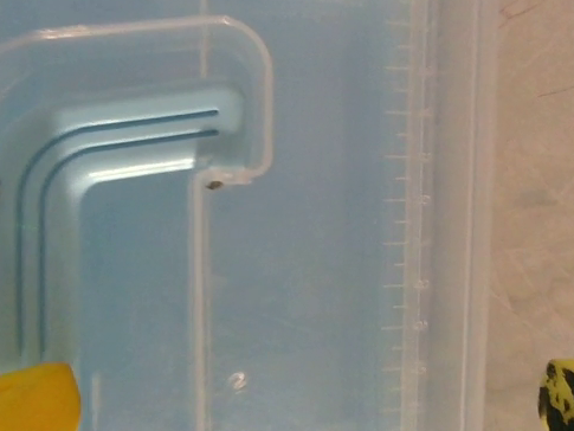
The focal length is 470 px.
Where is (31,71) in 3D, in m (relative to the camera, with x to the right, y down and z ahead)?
(-0.068, -0.039, 0.125)

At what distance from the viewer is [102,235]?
128 mm

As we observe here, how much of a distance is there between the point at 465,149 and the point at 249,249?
0.269 feet

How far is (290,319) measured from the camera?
149mm

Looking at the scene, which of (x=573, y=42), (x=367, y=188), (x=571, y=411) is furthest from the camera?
(x=367, y=188)

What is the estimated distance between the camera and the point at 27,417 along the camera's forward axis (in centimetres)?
8.0

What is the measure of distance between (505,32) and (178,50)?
0.103 m

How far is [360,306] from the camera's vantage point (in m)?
0.157

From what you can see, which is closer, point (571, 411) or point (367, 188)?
point (571, 411)

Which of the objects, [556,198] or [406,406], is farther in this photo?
[406,406]

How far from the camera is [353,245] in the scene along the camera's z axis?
15.6 cm

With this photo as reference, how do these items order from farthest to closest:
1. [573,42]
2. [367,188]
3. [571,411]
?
[367,188] > [573,42] > [571,411]

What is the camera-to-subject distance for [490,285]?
0.154 m

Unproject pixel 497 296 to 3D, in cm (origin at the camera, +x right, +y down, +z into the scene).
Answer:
(7.0, 2.7, 15.2)

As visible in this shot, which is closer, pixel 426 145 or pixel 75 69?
pixel 75 69

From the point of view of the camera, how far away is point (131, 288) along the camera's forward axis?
0.431 feet

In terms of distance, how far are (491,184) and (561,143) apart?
0.027 m

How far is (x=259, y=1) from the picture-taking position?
0.145 meters

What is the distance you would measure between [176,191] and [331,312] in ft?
0.208

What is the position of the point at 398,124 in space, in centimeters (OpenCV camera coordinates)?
(3.9, -3.1, 16.0)

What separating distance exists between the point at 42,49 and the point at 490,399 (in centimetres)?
17.5

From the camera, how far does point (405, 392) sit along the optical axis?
164 millimetres

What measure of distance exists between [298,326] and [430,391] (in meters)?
0.058
